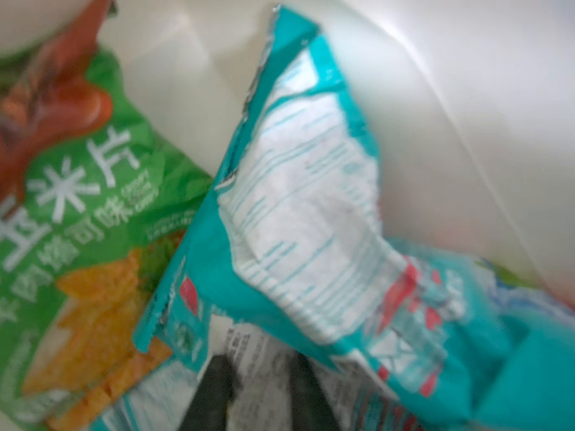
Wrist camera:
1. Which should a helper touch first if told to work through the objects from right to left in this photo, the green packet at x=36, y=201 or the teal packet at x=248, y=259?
the teal packet
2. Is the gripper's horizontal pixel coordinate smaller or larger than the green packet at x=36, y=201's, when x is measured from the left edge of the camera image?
larger
